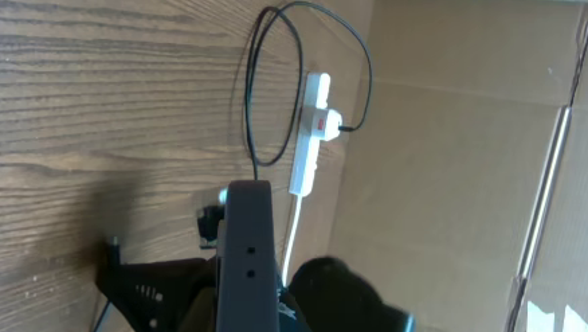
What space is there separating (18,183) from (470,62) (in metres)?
0.970

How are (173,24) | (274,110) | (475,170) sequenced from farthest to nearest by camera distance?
(475,170), (274,110), (173,24)

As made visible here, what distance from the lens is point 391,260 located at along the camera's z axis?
3.606 ft

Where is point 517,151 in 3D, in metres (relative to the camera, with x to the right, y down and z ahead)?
(0.481, -0.033, 0.989)

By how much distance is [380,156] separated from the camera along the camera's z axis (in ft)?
3.567

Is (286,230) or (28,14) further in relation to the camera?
(286,230)

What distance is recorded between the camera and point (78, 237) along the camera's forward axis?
305 mm

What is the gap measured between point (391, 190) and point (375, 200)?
4.7 cm

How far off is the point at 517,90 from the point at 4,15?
3.263ft

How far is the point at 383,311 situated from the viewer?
9.35 inches

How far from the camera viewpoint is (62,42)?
0.257 meters

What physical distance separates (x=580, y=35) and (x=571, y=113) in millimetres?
159

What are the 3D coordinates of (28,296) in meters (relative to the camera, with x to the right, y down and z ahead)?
(-0.175, 0.086, 0.273)

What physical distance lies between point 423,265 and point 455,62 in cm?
47.7

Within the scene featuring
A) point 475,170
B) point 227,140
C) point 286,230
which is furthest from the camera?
point 475,170

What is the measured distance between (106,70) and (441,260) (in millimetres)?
943

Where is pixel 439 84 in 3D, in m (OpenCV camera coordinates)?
(0.331, -0.188, 1.031)

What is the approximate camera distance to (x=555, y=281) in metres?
0.986

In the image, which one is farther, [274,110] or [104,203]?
[274,110]

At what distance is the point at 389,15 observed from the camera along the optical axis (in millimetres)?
1054

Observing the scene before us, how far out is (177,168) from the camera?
0.411 metres

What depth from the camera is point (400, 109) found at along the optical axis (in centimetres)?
106.3

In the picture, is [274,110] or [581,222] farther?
[581,222]
